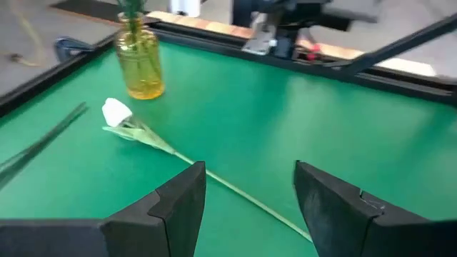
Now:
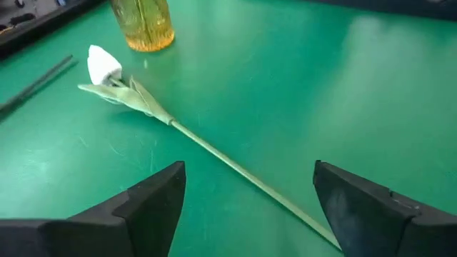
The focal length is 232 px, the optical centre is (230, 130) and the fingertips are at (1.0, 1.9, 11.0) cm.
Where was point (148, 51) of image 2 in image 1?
[145, 99]
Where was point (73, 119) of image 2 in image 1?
[95, 153]
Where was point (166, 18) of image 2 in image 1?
[159, 77]
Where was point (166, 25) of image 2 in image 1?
[160, 81]
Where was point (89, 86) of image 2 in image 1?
[110, 127]
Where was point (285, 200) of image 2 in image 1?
[266, 207]
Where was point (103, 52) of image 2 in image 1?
[118, 103]
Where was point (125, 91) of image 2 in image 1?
[138, 131]
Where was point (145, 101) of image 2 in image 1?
[153, 138]
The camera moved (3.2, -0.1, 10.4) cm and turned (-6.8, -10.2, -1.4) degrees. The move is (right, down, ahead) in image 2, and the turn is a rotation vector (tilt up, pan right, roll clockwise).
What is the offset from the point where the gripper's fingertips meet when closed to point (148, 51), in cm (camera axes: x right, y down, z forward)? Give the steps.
Same point in image 1: (145, 99)
Lens distortion: small
With the camera's turn undone = (145, 99) rotated by (6.8, 10.2, 1.4) degrees = (189, 71)
Shift in x = 189 - 148 = 41 px
Pixels from centre = 189 - 230 = -41 px
Depth = (focal length × move right - pixels from centre × move ahead) / shift = (232 × 3.2 - (-41) × 10.4) / 41 = (742.4 - (-426.4)) / 41 = 1168.8 / 41 = 28.5 cm
Right of the camera ≈ -10.2 cm
Down from the camera ≈ -9.8 cm
From the fingertips = (right, down, depth) - fingertips = (-10.2, -9.8, 28.5) - (1.0, 1.9, 11.0) = (-11.2, -11.7, 17.5) cm
If I closed now, would that point be between the fingertips? no
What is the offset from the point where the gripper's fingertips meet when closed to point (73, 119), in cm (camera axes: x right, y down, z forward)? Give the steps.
Same point in image 1: (95, 153)
Lens distortion: small
With the camera's turn undone = (95, 153) rotated by (6.8, 10.2, 1.4) degrees = (146, 122)
Shift in x = 146 - 73 = 73 px
Pixels from centre = 146 - 230 = -84 px
Depth = (focal length × move right - pixels from centre × move ahead) / shift = (232 × 3.2 - (-84) × 10.4) / 73 = (742.4 - (-873.6)) / 73 = 1616 / 73 = 22.1 cm
Right of the camera ≈ -15.1 cm
Down from the camera ≈ -1.1 cm
From the fingertips = (right, down, depth) - fingertips = (-15.1, -1.1, 22.1) - (1.0, 1.9, 11.0) = (-16.1, -3.0, 11.1) cm
If I closed now, would that point be between the fingertips? no
